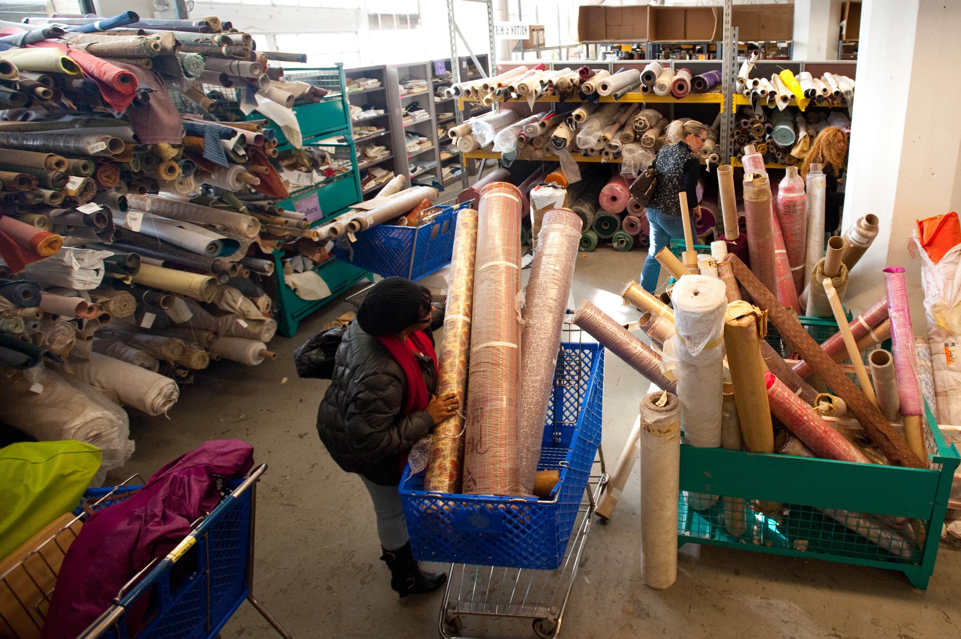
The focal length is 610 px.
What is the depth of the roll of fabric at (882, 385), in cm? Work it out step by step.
Opposite edges: (879, 348), (890, 421)
True size ≈ 23.8 cm
Size in the image = sqrt((890 - 879)^2 + (421 - 348)^2) = 74 px
Distance from the camera = focal length * true size / size in the image = 610 * 23.8 / 74 = 196.2 cm
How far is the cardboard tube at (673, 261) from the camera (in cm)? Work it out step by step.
Opposite edges: (662, 248), (687, 274)
True size ≈ 14.2 cm
Size in the image = sqrt((687 - 662)^2 + (274 - 248)^2) = 36 px
Distance from the camera = focal length * true size / size in the image = 610 * 14.2 / 36 = 240.6 cm
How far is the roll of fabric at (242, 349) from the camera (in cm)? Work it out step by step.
Opposite edges: (213, 341), (272, 357)
True size ≈ 37.9 cm
Size in the image = sqrt((272 - 213)^2 + (357 - 341)^2) = 61 px
Distance from the camera = focal length * true size / size in the image = 610 * 37.9 / 61 = 379.0 cm
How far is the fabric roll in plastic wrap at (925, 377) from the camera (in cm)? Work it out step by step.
Opposite edges: (924, 338), (932, 413)
True size ≈ 30.5 cm
Size in the image = sqrt((932 - 924)^2 + (413 - 338)^2) = 75 px
Distance from the camera = focal length * true size / size in the image = 610 * 30.5 / 75 = 248.1 cm
